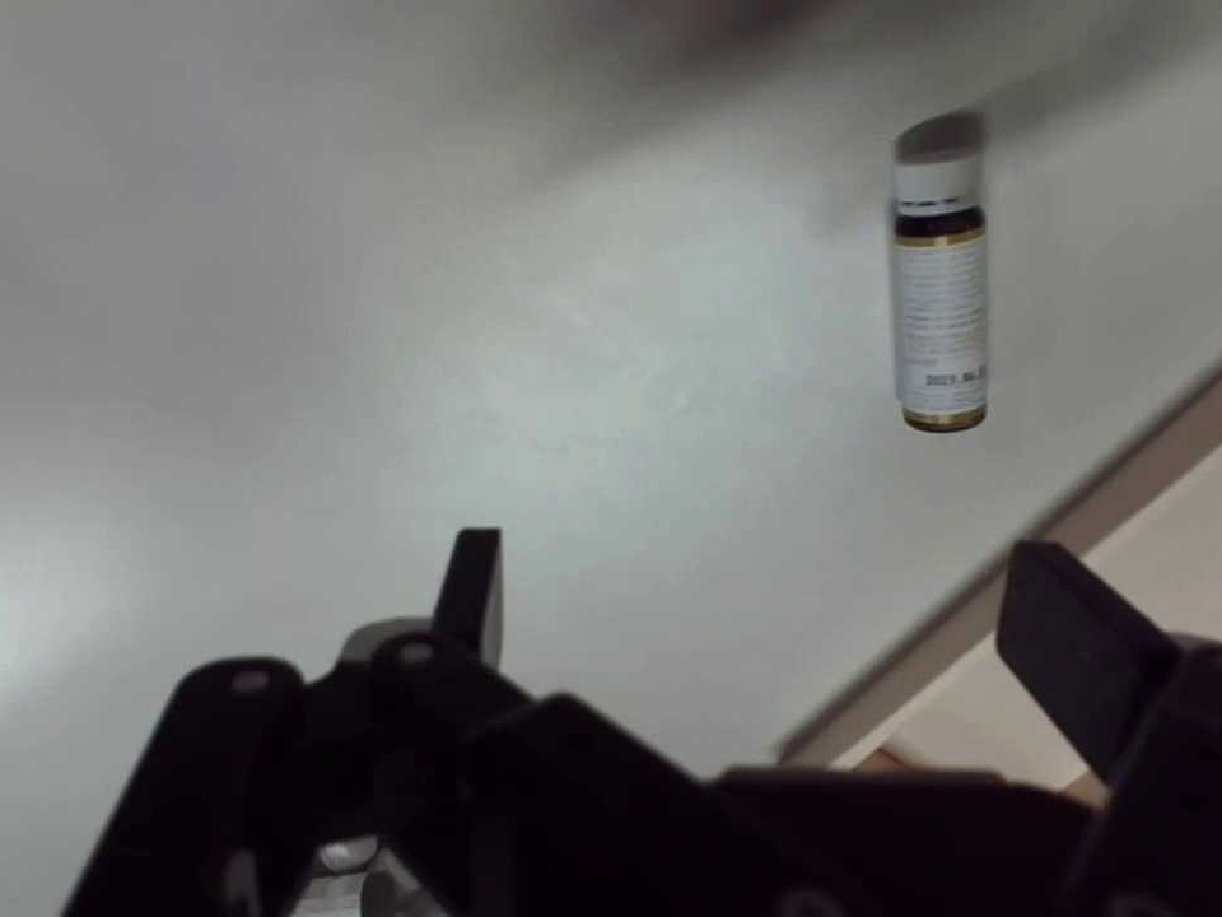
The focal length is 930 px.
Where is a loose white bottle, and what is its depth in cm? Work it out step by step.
Position in the image: (940, 326)
Opposite edges: (934, 118), (943, 432)
Apparent span = sqrt((943 - 934)^2 + (432 - 118)^2) = 314 px
Physical span: about 9.0 cm
Depth = focal length * physical span / apparent span = 930 * 9.0 / 314 = 26.7 cm
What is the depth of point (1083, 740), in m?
0.136
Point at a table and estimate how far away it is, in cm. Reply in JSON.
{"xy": [270, 252], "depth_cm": 30.2}
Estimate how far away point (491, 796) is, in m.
0.093
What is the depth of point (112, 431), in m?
0.338
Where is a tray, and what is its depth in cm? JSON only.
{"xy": [1203, 434], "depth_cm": 27.8}
